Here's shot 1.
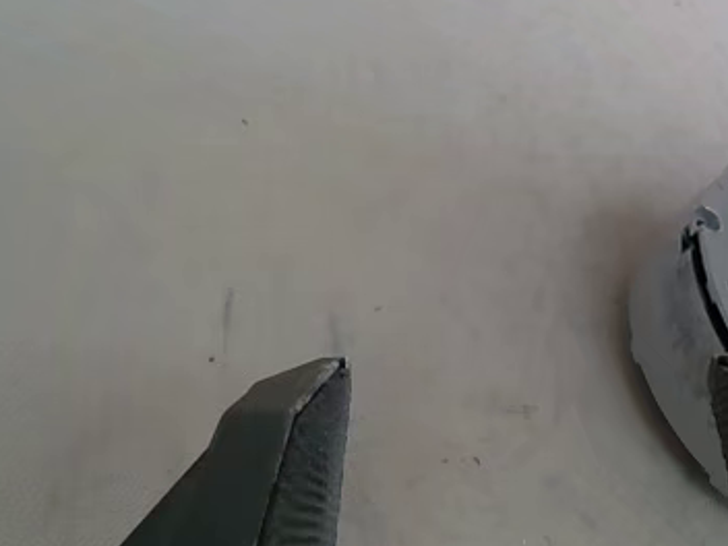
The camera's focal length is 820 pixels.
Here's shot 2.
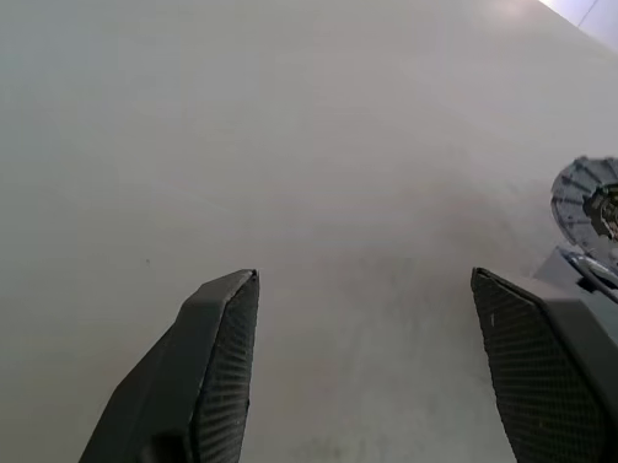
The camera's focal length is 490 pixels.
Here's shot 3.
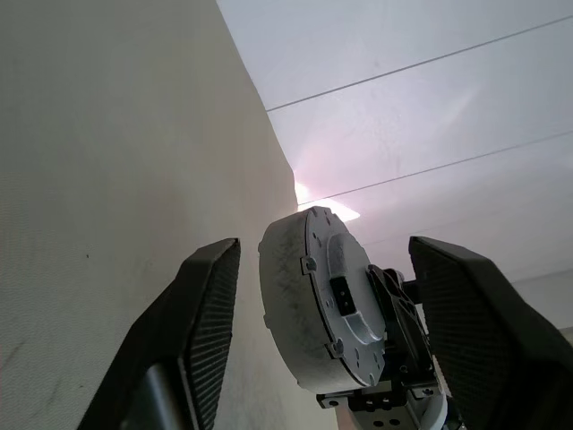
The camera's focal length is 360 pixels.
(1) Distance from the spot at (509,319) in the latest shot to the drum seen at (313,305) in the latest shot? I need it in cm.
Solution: 7.3 centimeters
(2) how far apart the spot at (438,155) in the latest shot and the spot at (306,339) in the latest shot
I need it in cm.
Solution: 77.5 centimeters
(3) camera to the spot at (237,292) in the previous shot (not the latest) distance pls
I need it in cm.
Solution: 8.6 centimeters
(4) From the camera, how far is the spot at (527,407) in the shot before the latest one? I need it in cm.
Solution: 7.8 centimeters
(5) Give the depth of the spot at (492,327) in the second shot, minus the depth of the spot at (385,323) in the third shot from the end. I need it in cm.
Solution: -6.9 centimeters
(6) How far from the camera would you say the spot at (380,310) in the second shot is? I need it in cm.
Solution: 18.9 centimeters
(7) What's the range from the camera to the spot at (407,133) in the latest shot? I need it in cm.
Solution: 75.3 centimeters
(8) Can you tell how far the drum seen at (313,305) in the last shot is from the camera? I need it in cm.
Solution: 12.8 centimeters
